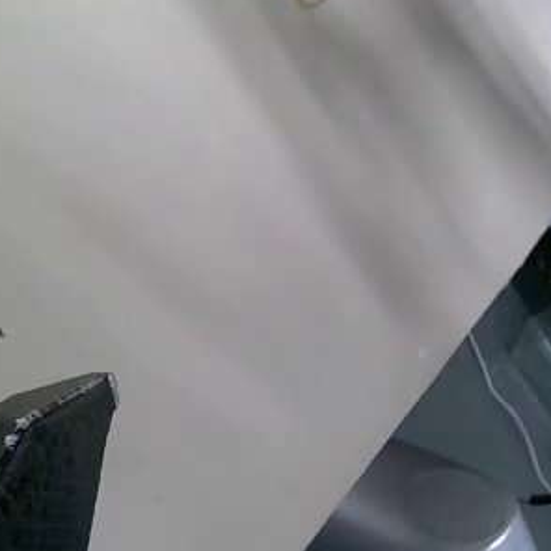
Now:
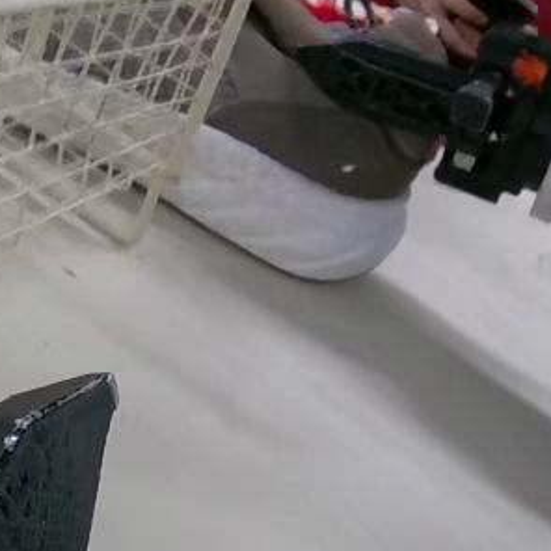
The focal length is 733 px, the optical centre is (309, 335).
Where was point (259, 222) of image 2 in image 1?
out of view
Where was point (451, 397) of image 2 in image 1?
[463, 80]
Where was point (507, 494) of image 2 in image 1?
[481, 163]
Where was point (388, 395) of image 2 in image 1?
[412, 43]
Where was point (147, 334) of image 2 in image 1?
out of view
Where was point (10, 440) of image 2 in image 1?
on the gripper
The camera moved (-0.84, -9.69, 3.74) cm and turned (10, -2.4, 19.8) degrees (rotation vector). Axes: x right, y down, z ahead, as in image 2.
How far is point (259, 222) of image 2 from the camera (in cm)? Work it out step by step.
In image 1: out of view, so can't triangulate
Estimated depth ~ 28.2 cm
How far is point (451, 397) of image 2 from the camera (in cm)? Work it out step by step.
In image 1: (463, 80)
Lens distortion: small
With the camera's turn undone = (463, 80) rotated by (-10, 2.4, -19.8) degrees = (416, 173)
Disparity in y = 173 - 397 = -224 px
Pixels from centre = 173 - 335 = -162 px
Depth = (focal length * move down - pixels from centre * move ahead) / disparity = (733 * (-9.69) - (-162) * 3.74) / (-224) = (-7102.77 - (-605.88)) / (-224) = -6496.89 / (-224) = 29.0 cm
